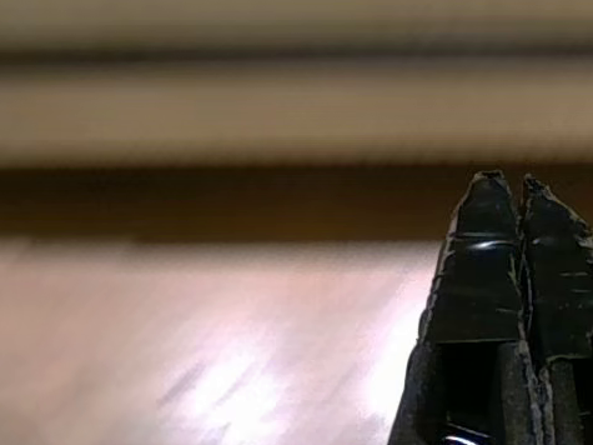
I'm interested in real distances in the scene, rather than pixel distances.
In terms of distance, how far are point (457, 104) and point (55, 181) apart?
436 millimetres

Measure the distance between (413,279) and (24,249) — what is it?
1.188 ft

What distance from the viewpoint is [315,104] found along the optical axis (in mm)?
542

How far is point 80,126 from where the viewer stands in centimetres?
59.0

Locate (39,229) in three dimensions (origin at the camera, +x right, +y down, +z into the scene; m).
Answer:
(-0.234, 0.007, 0.802)

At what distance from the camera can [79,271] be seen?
77.8 centimetres

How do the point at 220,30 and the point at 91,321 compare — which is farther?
the point at 91,321

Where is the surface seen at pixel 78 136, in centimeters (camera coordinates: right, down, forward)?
(-15.1, -6.1, 60.9)

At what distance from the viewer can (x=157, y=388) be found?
722 millimetres

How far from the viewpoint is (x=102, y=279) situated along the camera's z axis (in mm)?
770

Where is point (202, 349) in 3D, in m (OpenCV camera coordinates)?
(-0.079, 0.111, 0.727)

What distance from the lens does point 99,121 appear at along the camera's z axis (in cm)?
58.4

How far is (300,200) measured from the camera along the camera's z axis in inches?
30.19

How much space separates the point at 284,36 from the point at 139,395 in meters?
0.380

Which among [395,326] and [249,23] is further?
[395,326]

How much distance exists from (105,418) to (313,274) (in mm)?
215

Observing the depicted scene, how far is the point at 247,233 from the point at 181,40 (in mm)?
300

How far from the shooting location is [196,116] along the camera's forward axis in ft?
1.861

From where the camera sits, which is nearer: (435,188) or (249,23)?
(249,23)

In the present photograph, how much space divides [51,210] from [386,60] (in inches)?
17.35

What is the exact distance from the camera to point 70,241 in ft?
2.597
